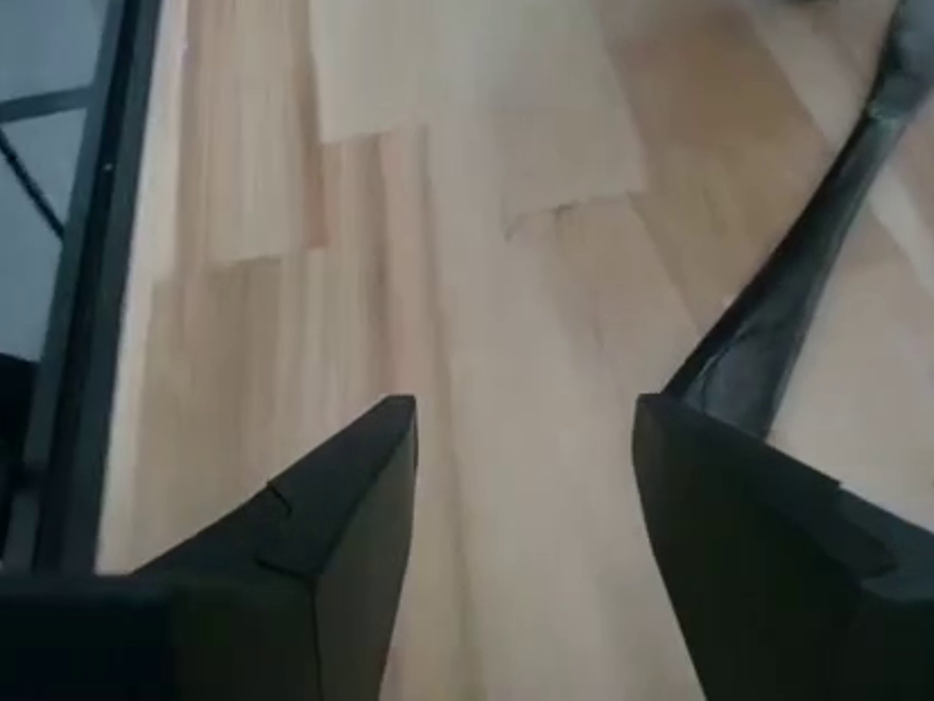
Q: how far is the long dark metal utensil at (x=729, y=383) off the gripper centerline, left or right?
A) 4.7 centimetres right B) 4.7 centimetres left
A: A
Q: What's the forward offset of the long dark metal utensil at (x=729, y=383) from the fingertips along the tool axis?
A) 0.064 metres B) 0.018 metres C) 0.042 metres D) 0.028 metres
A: C
